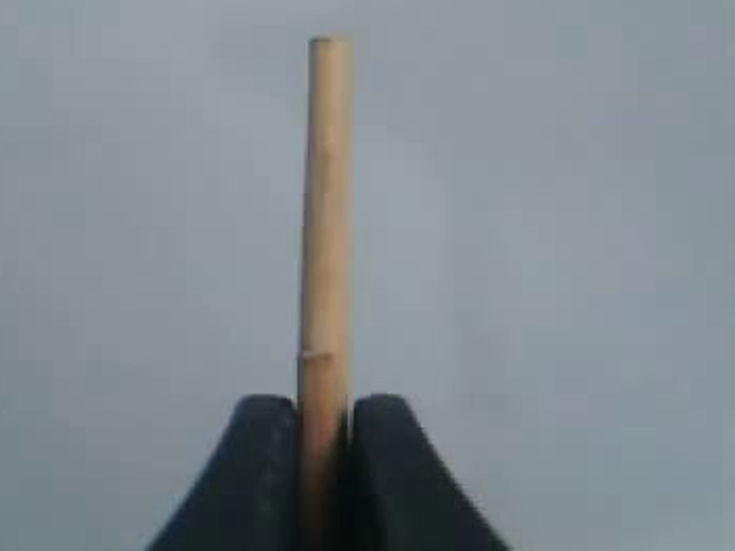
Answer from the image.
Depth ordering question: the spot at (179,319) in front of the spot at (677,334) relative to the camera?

no

